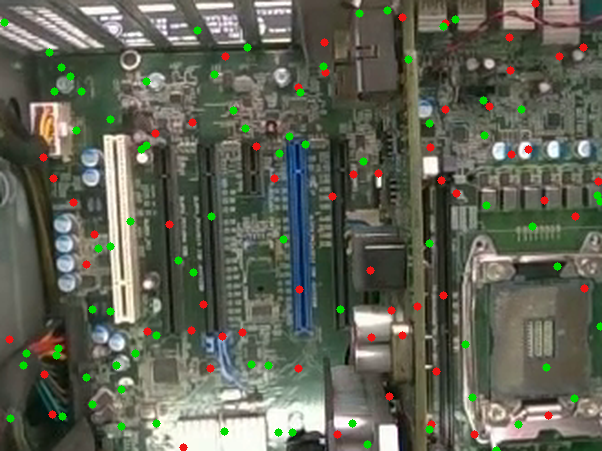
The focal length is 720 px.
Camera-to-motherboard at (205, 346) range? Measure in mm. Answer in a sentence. It's roughly 343 mm from the lens.
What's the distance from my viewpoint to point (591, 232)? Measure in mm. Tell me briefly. 343 mm.
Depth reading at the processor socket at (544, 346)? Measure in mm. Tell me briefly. 345 mm from the camera.
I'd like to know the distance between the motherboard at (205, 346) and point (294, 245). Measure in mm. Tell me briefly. roughly 64 mm
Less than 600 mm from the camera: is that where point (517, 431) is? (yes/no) Yes.
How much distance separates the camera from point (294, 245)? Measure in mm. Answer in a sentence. It's about 338 mm away.
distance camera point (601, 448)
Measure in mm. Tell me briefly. 349 mm from the camera.
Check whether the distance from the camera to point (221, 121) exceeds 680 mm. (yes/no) No.
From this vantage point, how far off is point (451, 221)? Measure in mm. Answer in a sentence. The camera is 342 mm from point (451, 221).
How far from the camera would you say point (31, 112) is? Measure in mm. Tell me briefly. 312 mm, roughly.
